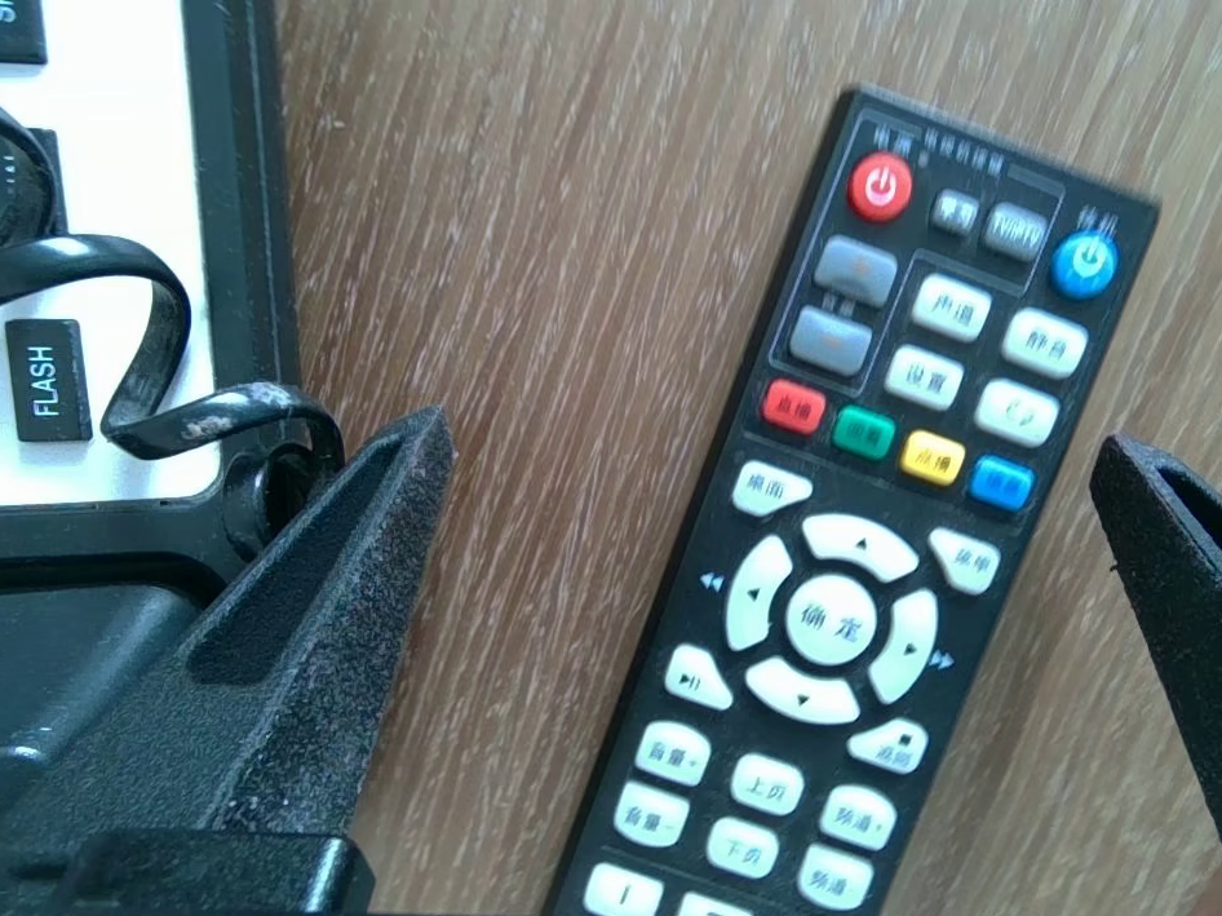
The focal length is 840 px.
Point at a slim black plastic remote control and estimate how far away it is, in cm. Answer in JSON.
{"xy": [864, 516], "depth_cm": 13.2}
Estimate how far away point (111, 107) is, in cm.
10.7
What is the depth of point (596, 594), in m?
0.146
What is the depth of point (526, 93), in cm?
13.6
